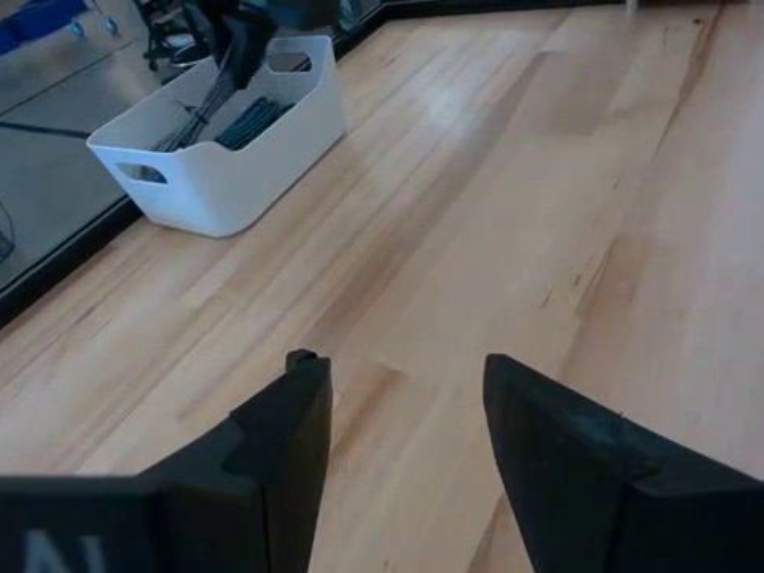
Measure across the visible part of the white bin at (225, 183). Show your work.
Real size ≈ 20.5 cm
Edge pixels: (136, 202), (334, 70)
Size in pixels = sqrt((334 - 136)^2 + (202 - 70)^2) = 238 px
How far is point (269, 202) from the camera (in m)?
0.428
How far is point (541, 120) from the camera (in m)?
0.425
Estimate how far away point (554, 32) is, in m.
0.547
